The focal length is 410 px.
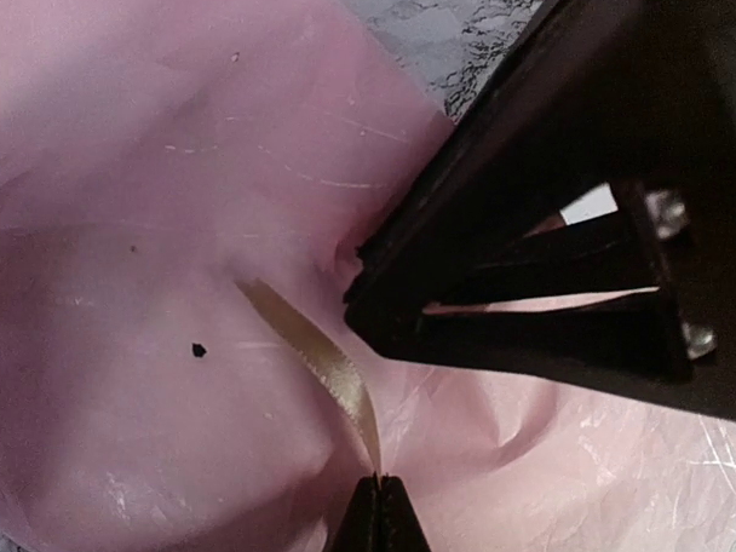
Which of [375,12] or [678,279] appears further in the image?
[375,12]

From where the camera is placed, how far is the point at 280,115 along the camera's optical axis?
0.109m

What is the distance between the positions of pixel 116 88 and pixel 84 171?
29 mm

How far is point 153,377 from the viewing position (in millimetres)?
80

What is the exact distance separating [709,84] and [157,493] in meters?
0.109

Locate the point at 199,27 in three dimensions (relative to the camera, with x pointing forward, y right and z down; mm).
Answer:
(109, -55, -81)

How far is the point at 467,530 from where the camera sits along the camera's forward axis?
0.299 ft

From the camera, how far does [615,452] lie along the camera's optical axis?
112mm

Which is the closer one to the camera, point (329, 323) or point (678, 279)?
point (678, 279)

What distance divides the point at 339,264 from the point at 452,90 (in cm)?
7.8

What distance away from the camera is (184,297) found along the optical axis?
8.8 cm

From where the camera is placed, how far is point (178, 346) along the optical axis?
84mm

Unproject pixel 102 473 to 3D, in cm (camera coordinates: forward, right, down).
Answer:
(7.0, -5.9, 4.3)

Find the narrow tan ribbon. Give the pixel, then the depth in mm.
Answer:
(327, 363), 93 mm

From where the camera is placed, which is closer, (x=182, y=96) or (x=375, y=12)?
(x=182, y=96)

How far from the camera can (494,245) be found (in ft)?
0.168

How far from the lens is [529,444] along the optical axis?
10.3 cm

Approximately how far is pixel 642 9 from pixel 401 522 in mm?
86
